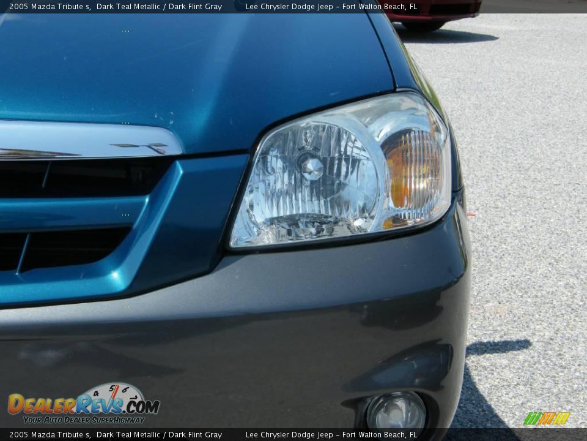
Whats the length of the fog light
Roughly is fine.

In the real world, the longest dimension of the fog light is about 0.1 m.

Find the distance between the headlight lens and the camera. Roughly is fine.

The distance between the lens and the headlight lens is 1.9 m.

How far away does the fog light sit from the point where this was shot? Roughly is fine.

The fog light lies at roughly 1.9 m from the camera.

